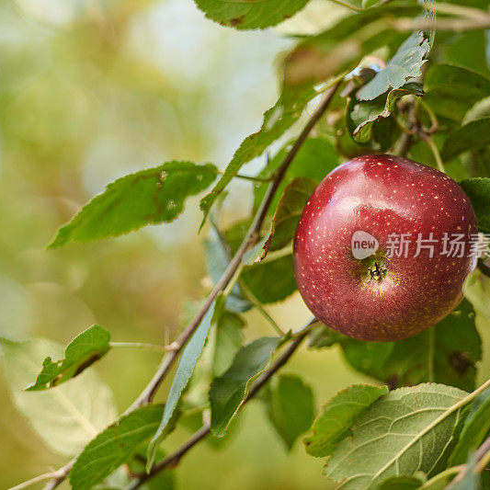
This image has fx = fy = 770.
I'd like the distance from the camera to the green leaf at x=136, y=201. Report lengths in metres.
About 0.339 meters.
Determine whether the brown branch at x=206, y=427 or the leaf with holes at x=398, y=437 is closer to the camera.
The leaf with holes.
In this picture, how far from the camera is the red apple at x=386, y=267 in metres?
About 0.298 meters.
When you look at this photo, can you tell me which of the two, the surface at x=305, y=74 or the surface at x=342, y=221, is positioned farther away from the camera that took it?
The surface at x=342, y=221.
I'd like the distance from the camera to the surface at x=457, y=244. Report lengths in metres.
About 0.292 meters.
